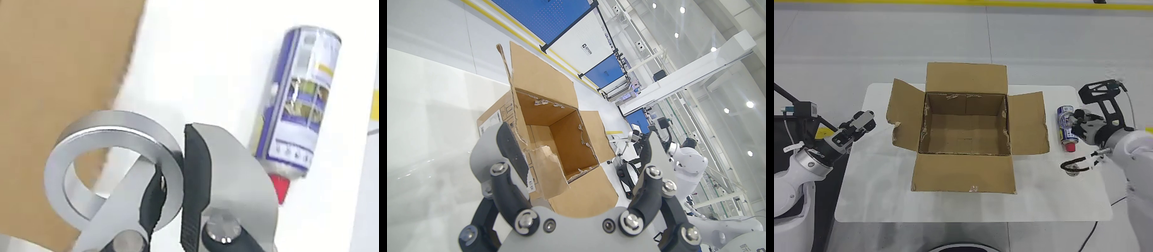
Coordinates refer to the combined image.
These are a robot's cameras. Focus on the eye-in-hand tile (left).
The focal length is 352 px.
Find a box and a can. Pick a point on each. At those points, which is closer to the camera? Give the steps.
Box: at (72, 42), depth ≈ 24.3 cm
Can: at (303, 97), depth ≈ 37.3 cm
Depths: 24.3 < 37.3
Closer: box
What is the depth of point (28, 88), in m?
0.24
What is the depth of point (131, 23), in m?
0.23
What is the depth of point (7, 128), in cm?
24.5
